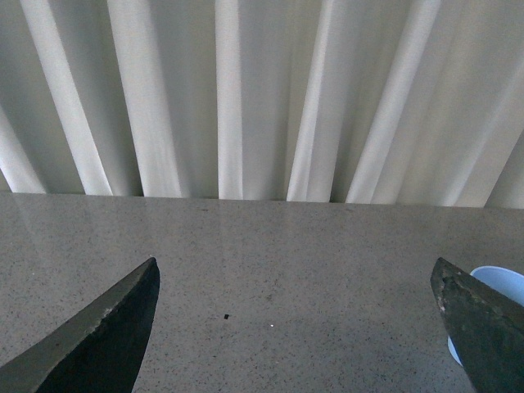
[INFO] fingertip offset to the blue cup at 501,282 (inches): right 9.8; down 7.1; forward 7.1
